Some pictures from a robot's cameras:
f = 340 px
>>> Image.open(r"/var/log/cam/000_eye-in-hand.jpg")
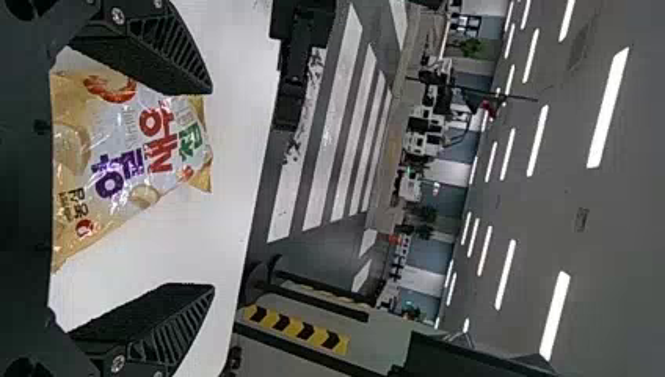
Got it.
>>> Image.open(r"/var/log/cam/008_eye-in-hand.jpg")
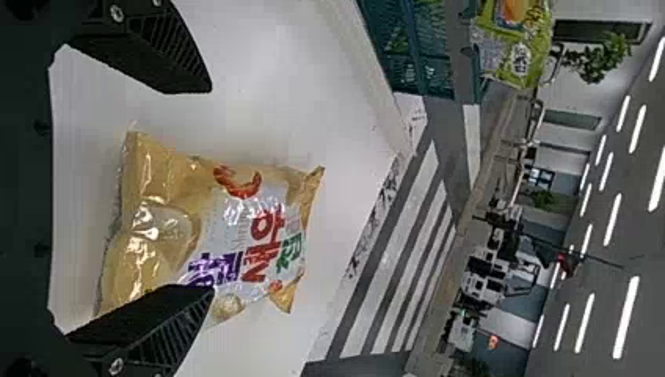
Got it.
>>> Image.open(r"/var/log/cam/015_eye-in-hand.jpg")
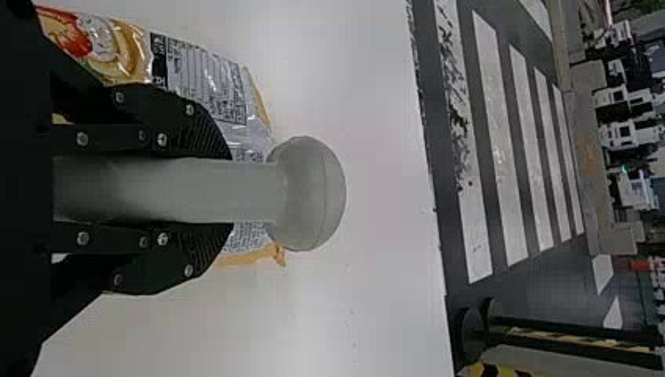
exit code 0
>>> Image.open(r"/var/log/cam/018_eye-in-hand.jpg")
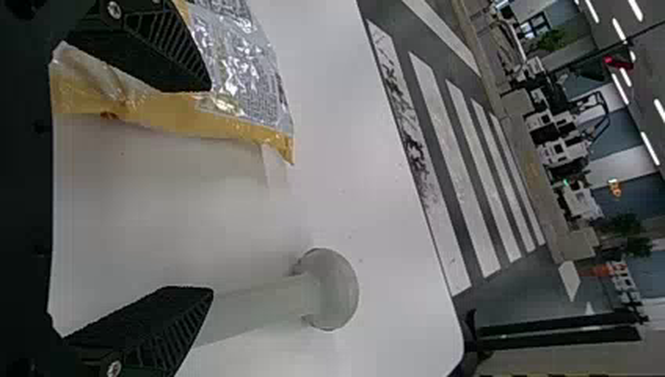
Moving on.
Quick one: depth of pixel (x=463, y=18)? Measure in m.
6.42 m.

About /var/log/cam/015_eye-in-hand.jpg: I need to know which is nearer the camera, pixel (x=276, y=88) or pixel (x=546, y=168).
Pixel (x=276, y=88).

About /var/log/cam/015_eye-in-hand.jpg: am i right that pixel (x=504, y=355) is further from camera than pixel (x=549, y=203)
No.

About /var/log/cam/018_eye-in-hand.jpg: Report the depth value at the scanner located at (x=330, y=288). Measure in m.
0.27 m.

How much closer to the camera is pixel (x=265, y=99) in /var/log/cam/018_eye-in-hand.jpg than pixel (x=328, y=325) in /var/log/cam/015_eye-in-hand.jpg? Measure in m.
0.07 m.

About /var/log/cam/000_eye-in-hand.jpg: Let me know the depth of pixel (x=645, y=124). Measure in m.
2.87 m.

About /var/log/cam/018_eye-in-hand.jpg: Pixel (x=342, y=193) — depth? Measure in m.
0.43 m.

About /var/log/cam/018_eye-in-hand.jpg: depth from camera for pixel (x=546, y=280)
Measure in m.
4.62 m.

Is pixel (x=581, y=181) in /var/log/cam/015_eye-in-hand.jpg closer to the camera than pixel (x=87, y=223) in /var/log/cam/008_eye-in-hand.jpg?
No.

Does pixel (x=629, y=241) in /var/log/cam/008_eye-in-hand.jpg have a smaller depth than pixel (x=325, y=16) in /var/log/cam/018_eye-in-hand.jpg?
No.

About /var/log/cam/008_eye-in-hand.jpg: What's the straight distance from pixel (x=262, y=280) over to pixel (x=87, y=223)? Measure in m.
0.16 m.

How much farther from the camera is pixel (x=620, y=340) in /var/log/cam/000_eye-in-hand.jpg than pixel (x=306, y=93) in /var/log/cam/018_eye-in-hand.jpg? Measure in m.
2.10 m.

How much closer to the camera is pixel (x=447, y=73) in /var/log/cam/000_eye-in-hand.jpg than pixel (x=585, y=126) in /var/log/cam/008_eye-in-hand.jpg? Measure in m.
2.94 m.

